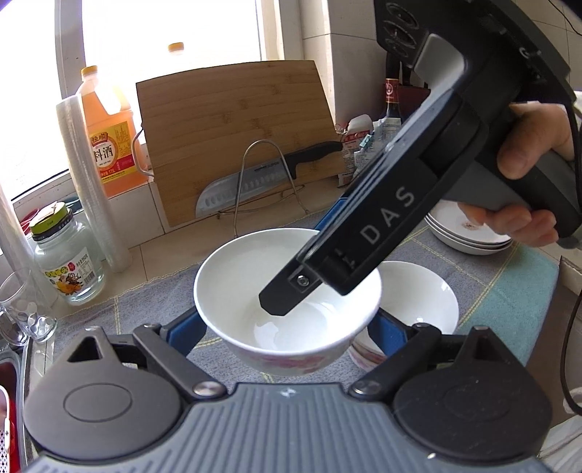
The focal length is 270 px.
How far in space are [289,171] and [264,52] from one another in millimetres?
382

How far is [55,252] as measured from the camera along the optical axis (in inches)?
10.93

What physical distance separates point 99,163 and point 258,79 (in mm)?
311

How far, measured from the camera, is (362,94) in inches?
22.50

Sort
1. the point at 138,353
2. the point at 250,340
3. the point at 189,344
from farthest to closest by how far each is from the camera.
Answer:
the point at 250,340, the point at 189,344, the point at 138,353

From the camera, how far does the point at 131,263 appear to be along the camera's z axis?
406 mm

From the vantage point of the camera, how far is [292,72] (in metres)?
0.44

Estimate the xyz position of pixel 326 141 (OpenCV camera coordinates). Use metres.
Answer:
(0.069, -0.189, 0.471)

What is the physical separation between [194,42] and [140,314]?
1.910 feet

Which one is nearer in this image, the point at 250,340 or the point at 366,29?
the point at 250,340

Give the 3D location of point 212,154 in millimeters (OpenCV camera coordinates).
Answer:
(-120, -141, 398)

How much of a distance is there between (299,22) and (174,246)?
59.3 cm

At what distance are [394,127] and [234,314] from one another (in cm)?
53.2

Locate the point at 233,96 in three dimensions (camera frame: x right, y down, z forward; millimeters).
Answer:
(-92, -248, 399)

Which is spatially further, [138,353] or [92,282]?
[92,282]

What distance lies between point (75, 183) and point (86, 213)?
0.167 ft

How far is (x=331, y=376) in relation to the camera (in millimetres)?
234

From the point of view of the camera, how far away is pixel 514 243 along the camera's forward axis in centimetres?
35.9

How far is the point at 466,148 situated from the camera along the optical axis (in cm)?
6.1

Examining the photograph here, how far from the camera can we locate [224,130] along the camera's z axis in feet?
1.32

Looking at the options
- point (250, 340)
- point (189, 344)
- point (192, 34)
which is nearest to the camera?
point (189, 344)

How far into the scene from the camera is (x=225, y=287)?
0.529ft
